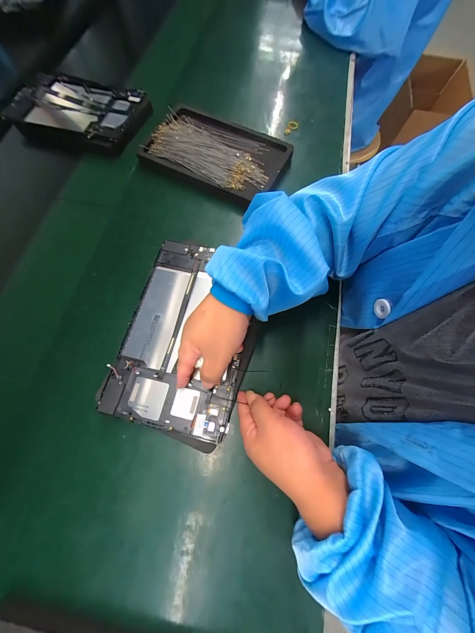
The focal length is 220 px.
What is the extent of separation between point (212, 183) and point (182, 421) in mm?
366

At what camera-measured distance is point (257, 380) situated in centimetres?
29.4

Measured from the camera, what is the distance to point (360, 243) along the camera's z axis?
0.220m

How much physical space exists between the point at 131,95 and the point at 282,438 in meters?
0.682

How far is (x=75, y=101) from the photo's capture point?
450 millimetres

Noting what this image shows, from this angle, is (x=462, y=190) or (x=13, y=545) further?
(x=13, y=545)

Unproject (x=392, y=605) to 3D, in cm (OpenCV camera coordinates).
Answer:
(9.4, 17.5, 13.5)

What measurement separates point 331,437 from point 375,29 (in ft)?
2.705

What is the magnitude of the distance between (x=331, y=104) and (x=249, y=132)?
0.205 m

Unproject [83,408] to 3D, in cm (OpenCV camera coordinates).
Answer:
(-19.2, 11.5, 27.8)

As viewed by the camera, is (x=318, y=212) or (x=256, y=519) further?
(x=256, y=519)

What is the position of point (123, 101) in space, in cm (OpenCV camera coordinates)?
(-22.6, -42.7, 44.2)

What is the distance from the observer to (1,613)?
0.204 m

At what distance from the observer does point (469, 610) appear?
14.6 centimetres

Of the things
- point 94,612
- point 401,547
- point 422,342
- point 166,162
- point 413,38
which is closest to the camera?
point 401,547

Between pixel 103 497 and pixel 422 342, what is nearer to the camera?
pixel 422 342

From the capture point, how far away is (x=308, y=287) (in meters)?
0.196

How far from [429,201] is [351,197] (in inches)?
2.35

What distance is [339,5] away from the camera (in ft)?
1.547

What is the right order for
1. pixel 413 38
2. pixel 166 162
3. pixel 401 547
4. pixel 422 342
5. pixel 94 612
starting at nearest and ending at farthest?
pixel 401 547 < pixel 422 342 < pixel 94 612 < pixel 166 162 < pixel 413 38

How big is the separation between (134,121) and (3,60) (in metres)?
1.122

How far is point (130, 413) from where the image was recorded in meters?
0.254

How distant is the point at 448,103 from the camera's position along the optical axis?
106.7 centimetres
